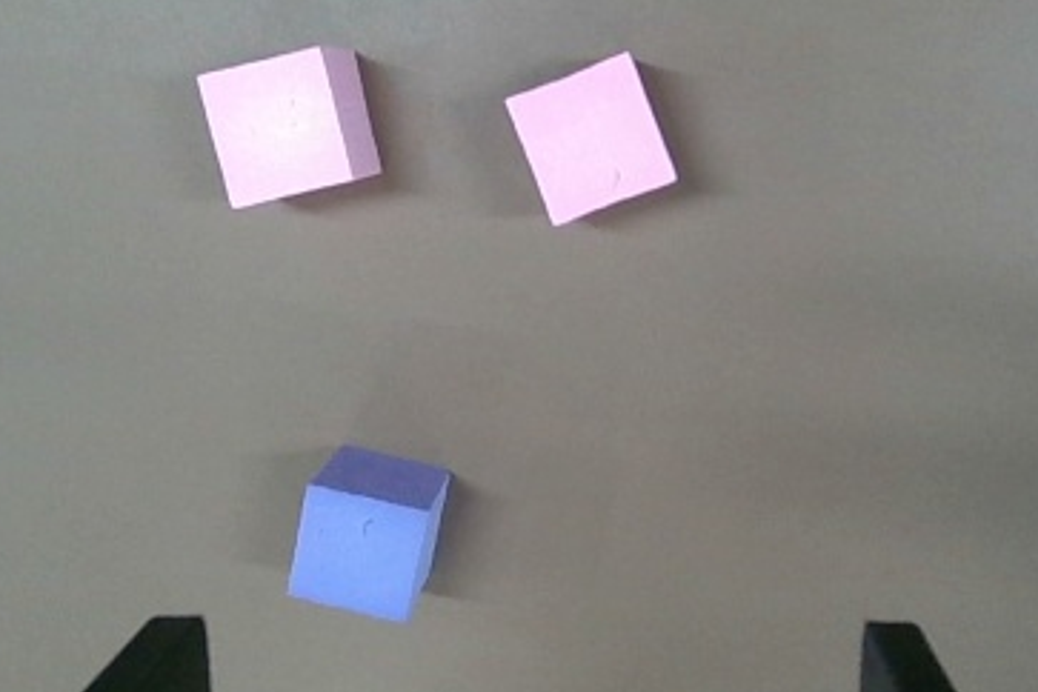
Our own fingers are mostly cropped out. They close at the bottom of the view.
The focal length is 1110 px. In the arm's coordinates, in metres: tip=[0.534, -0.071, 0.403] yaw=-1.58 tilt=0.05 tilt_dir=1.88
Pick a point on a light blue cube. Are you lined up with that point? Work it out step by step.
Light blue cube: pixel (370, 524)
Going straight down, the gripper lands at: (619, 306)
Gap right in the picture ~ -0.119 m
Gap up in the picture ~ -0.097 m
Picture right, in the arm's axes = (cos(yaw), sin(yaw)) = (cos(-1.58), sin(-1.58)) = (-0.009, -1.000)
Picture up, in the arm's axes = (-sin(yaw), cos(yaw)) = (1.000, -0.009)
Move = gap right * picture right + gap up * picture up = -0.119 * (-0.009, -1.000) + (-0.097) * (1.000, -0.009) = (-0.096, 0.120) m
New position = tip + move = (0.534, -0.071) + (-0.096, 0.120) = (0.438, 0.049) m
Distance to move = sqrt((-0.096)**2 + 0.120**2) = 0.154 m
Lined up (within 0.02 m)? 0.154 >= 0.02, so no
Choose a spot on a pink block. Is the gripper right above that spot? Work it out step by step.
Pink block: pixel (287, 118)
Going straight down, the gripper lands at: (619, 306)
Gap right in the picture ~ -0.149 m
Gap up in the picture ~ 0.097 m
Picture right, in the arm's axes = (cos(yaw), sin(yaw)) = (cos(-1.58), sin(-1.58)) = (-0.009, -1.000)
Picture up, in the arm's axes = (-sin(yaw), cos(yaw)) = (1.000, -0.009)
Move = gap right * picture right + gap up * picture up = -0.149 * (-0.009, -1.000) + 0.097 * (1.000, -0.009) = (0.098, 0.148) m
New position = tip + move = (0.534, -0.071) + (0.098, 0.148) = (0.632, 0.077) m
Distance to move = sqrt(0.098**2 + 0.148**2) = 0.178 m
Lined up (within 0.02 m)? 0.178 >= 0.02, so no
